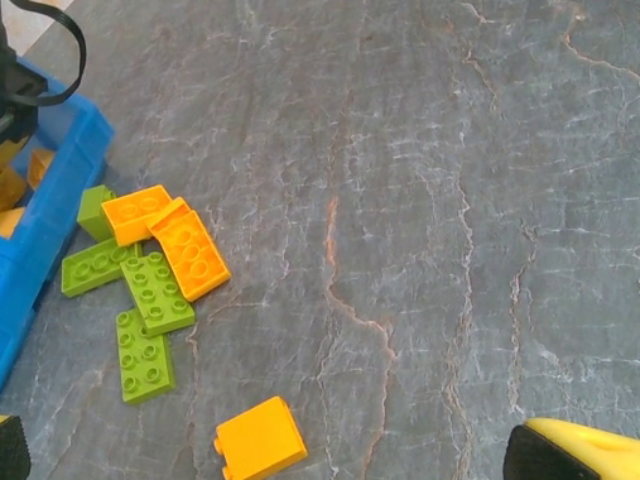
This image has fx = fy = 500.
Distance from the orange brick near <128, 211> to the green brick near <94, 267>?
A: 4.9 cm
B: 9.6 cm
C: 6.9 cm
D: 13.5 cm
A: 4.9 cm
Could you tell me the width of the green lego near <147, 369>?
A: 7.0 cm
B: 3.3 cm
B: 3.3 cm
Distance of the orange brick near <128, 211> from the lens?
A: 146.5 cm
B: 294.2 cm
C: 73.0 cm
D: 36.3 cm
D: 36.3 cm
Which is closer: the green brick near <94, 267>, the green lego near <147, 369>?
A: the green brick
B: the green lego
B: the green lego
